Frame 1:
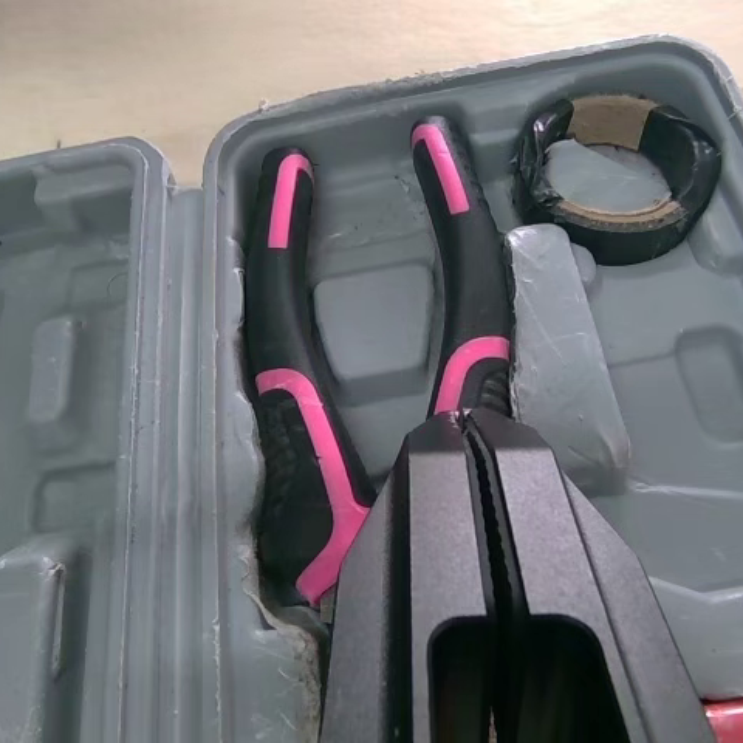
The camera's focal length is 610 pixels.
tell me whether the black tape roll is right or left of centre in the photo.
Right
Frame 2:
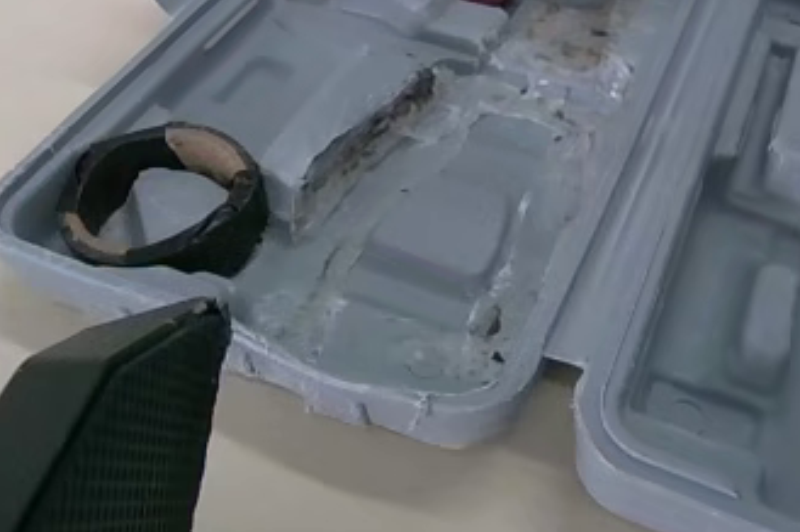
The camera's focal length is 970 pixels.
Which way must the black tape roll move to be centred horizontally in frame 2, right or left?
Right
